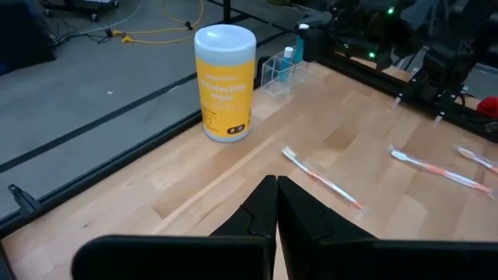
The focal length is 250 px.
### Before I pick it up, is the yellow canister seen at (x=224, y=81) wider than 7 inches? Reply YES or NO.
NO

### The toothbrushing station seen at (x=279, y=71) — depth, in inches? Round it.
approx. 27 inches

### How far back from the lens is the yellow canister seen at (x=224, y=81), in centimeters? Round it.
approx. 44 centimeters

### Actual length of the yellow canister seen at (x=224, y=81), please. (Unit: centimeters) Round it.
approx. 23 centimeters

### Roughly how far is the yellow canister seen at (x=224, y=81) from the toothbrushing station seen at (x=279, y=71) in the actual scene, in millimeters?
approx. 291 millimeters

